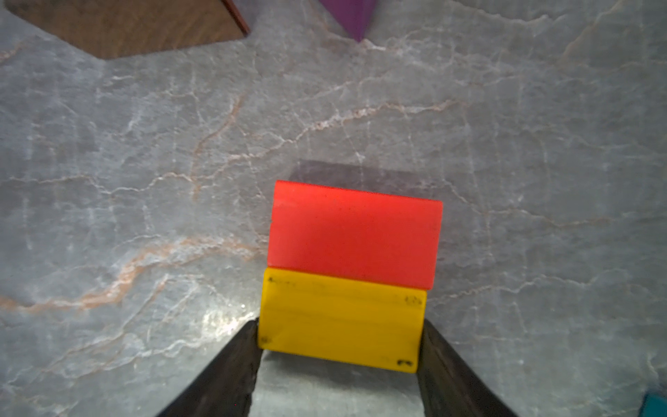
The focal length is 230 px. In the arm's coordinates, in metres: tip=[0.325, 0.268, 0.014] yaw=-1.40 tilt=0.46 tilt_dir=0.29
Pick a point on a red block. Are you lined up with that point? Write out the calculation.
Red block: at (356, 234)
Spot straight below the gripper: (334, 338)
Offset right in the picture ≈ 0.007 m
Offset up in the picture ≈ 0.041 m
Picture right, in the arm's axes = (cos(yaw), sin(yaw)) = (cos(-1.40), sin(-1.40)) = (0.170, -0.985)
Picture up, in the arm's axes = (-sin(yaw), cos(yaw)) = (0.985, 0.170)
Move = offset right × picture right + offset up × picture up = 0.007 × (0.170, -0.985) + 0.041 × (0.985, 0.170) = (0.042, 0.000) m
New position = tip + move = (0.325, 0.268) + (0.042, 0.000) = (0.367, 0.268) m
Length of the move = √(0.042² + 0.000²) = 0.042 m
Lined up (within 0.02 m)? 0.042 ≥ 0.02, so no
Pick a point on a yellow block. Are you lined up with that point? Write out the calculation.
Yellow block: at (341, 317)
Spot straight below the gripper: (334, 338)
Offset right in the picture ≈ 0.002 m
Offset up in the picture ≈ 0.014 m
Picture right, in the arm's axes = (cos(yaw), sin(yaw)) = (cos(-1.40), sin(-1.40)) = (0.170, -0.985)
Picture up, in the arm's axes = (-sin(yaw), cos(yaw)) = (0.985, 0.170)
Move = offset right × picture right + offset up × picture up = 0.002 × (0.170, -0.985) + 0.014 × (0.985, 0.170) = (0.014, 0.000) m
New position = tip + move = (0.325, 0.268) + (0.014, 0.000) = (0.339, 0.268) m
Length of the move = √(0.014² + 0.000²) = 0.014 m
Lined up (within 0.02 m)? 0.014 < 0.02, so yes
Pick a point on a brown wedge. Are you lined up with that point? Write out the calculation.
Brown wedge: at (126, 24)
Spot straight below the gripper: (334, 338)
Offset right in the picture ≈ -0.076 m
Offset up in the picture ≈ 0.110 m
Picture right, in the arm's axes = (cos(yaw), sin(yaw)) = (cos(-1.40), sin(-1.40)) = (0.170, -0.985)
Picture up, in the arm's axes = (-sin(yaw), cos(yaw)) = (0.985, 0.170)
Move = offset right × picture right + offset up × picture up = -0.076 × (0.170, -0.985) + 0.110 × (0.985, 0.170) = (0.095, 0.094) m
New position = tip + move = (0.325, 0.268) + (0.095, 0.094) = (0.420, 0.362) m
Length of the move = √(0.095² + 0.094²) = 0.134 m
Lined up (within 0.02 m)? 0.134 ≥ 0.02, so no
